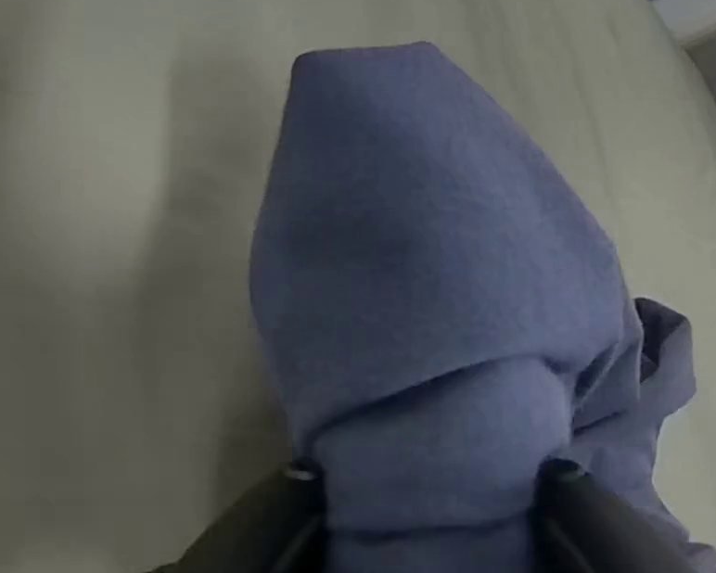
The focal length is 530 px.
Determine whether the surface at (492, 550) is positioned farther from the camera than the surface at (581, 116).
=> No.
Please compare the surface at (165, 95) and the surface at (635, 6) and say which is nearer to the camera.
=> The surface at (165, 95) sits closer.
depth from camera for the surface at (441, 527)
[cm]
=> About 8.1 cm.
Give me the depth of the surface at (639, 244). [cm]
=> I'd estimate 36.4 cm.
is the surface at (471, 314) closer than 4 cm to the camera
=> No.
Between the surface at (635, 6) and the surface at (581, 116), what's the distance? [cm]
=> ~63.5 cm
